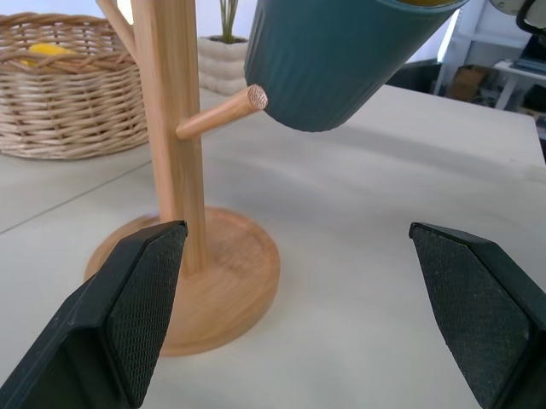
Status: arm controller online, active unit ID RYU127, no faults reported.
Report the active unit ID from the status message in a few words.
Unit ID RYU127
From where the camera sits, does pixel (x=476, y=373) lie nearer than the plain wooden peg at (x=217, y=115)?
Yes.
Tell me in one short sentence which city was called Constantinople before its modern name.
Istanbul was formerly called Constantinople.
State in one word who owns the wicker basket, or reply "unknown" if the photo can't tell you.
Unknown
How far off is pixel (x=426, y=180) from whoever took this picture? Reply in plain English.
Estimated at 372 mm.
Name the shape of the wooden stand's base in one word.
Round
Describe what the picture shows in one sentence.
Two black gripper fingers reach over a white table with a wooden peg stand, a tilted dark teal cup and a wicker basket.
